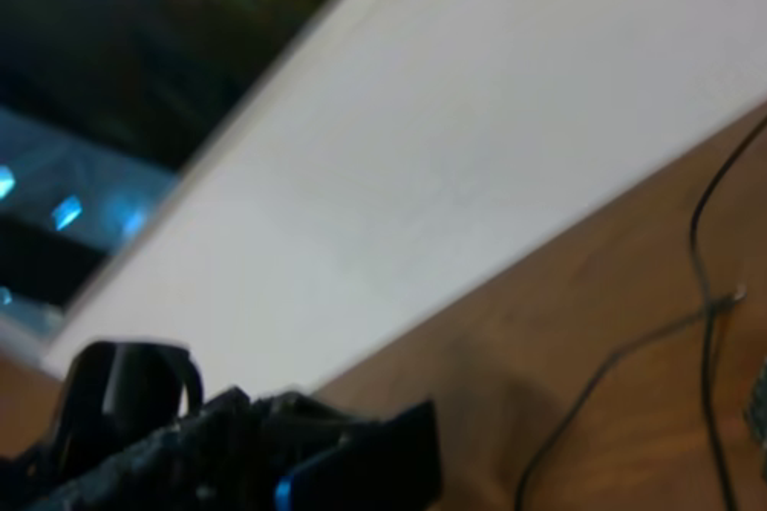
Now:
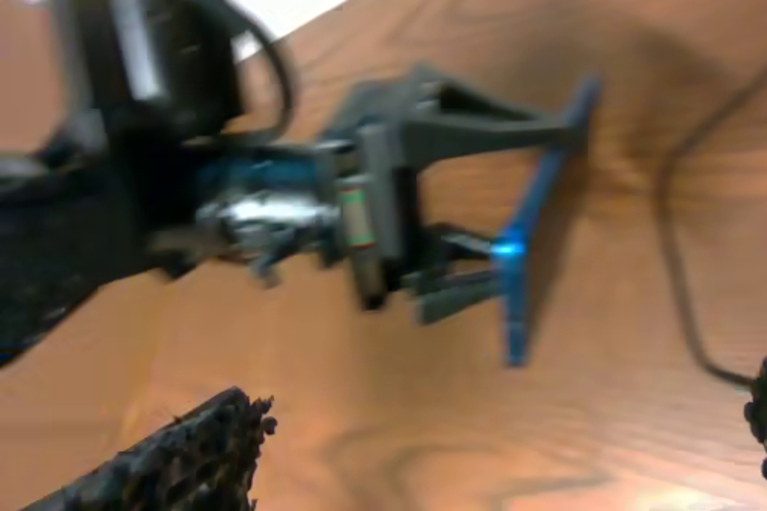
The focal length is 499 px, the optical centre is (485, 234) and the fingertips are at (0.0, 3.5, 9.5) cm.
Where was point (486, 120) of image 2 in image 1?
[319, 419]
